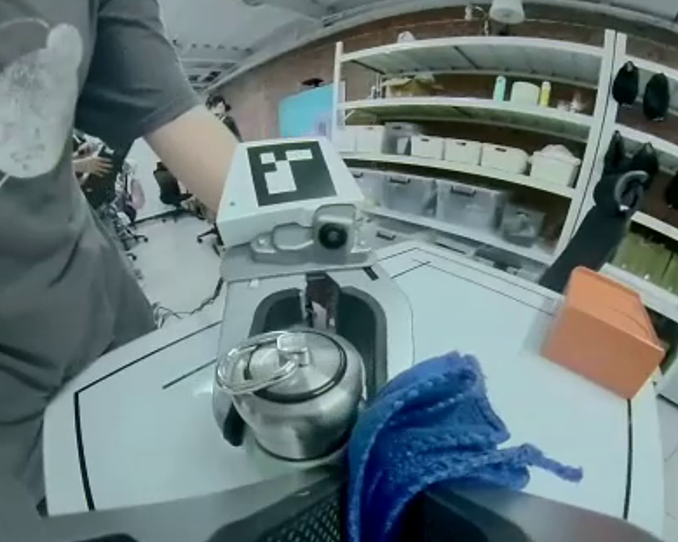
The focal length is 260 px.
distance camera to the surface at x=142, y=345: 319 millimetres
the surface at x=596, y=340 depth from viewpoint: 217 millimetres
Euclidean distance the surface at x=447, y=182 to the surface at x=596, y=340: 1715 millimetres
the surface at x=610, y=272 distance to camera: 1149 millimetres
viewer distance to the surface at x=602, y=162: 1008 millimetres
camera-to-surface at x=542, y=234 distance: 1697 millimetres
